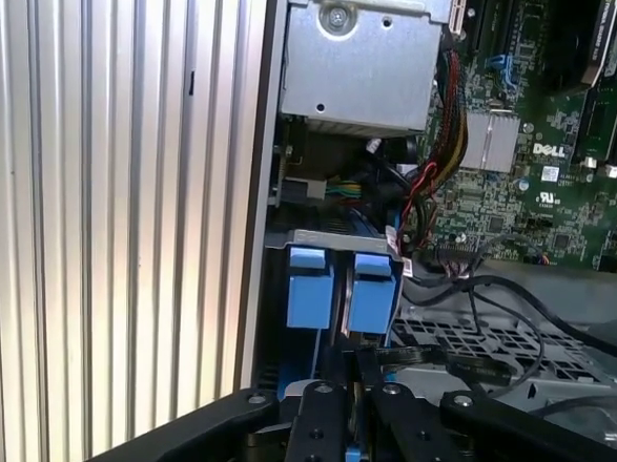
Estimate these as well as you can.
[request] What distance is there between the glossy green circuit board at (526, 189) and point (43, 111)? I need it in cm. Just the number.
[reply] 38.1
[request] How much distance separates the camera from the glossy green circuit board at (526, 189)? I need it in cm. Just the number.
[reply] 32.9
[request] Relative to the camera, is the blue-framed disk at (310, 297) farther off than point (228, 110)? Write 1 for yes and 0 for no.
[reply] 0
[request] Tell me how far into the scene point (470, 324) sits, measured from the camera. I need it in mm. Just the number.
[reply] 360
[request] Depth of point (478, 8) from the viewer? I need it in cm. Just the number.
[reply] 30.1
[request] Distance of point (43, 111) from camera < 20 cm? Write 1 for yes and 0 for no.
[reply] 0
